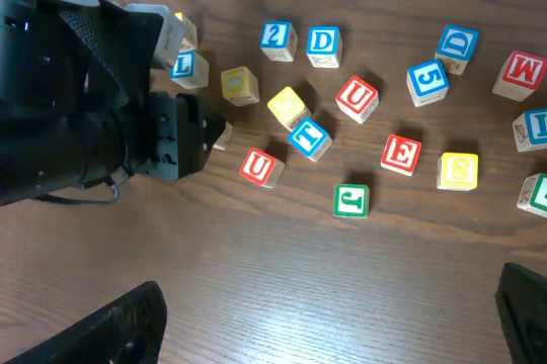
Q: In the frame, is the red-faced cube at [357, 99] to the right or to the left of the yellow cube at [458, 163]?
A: Left.
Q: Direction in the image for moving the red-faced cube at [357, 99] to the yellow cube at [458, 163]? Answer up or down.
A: Down.
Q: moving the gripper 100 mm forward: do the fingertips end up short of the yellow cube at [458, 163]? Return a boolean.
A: True
